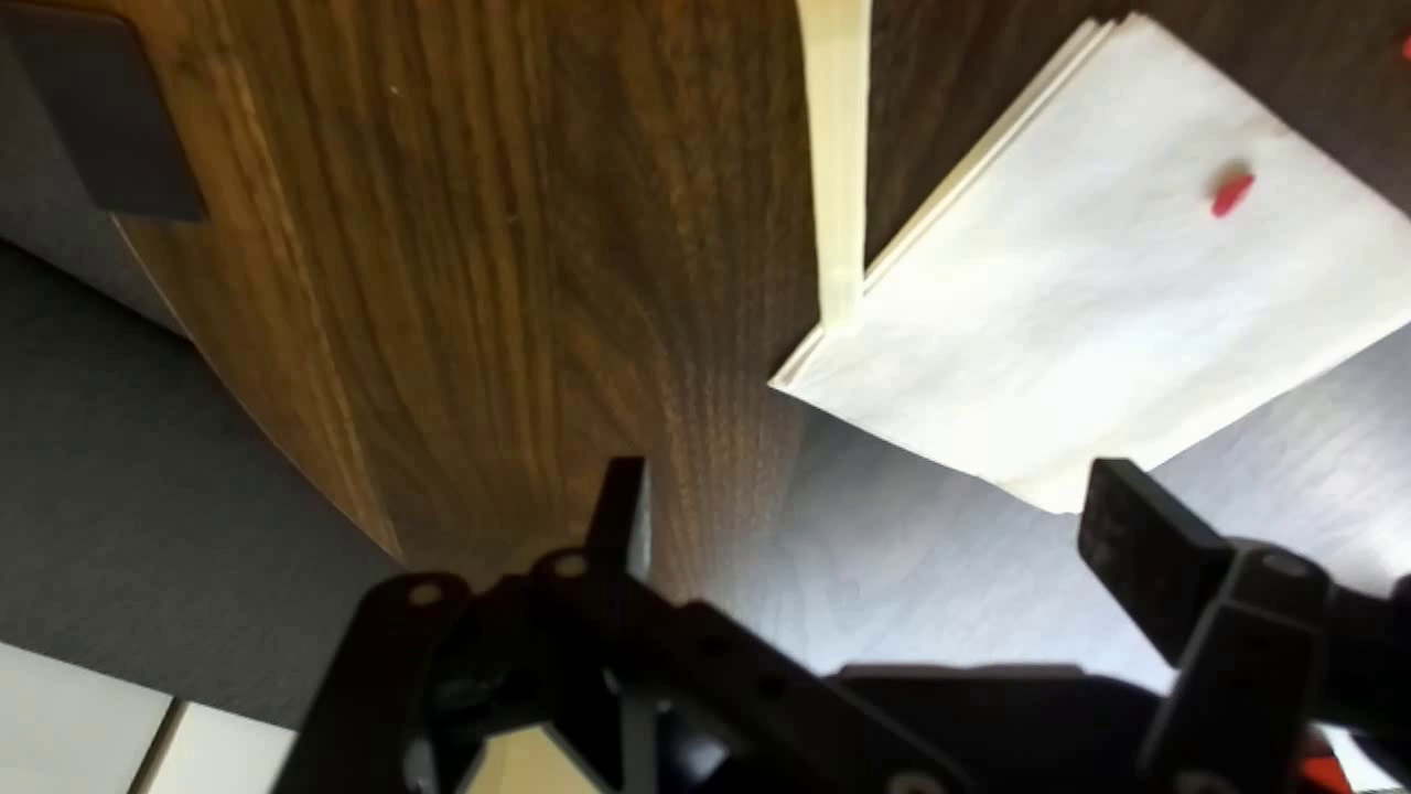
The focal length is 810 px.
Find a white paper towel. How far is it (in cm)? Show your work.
Pixel: (1089, 318)
Edge pixels: (979, 475), (1286, 126)
Span in the image = √((1286 - 979)² + (475 - 126)²) = 465 px
Actual span ≈ 12.4 cm
Depth = focal length · actual span / span in the image = 810 · 12.4 / 465 = 21.6 cm
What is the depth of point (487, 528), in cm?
29.6
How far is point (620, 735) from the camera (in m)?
0.098
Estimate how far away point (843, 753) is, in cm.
7.3
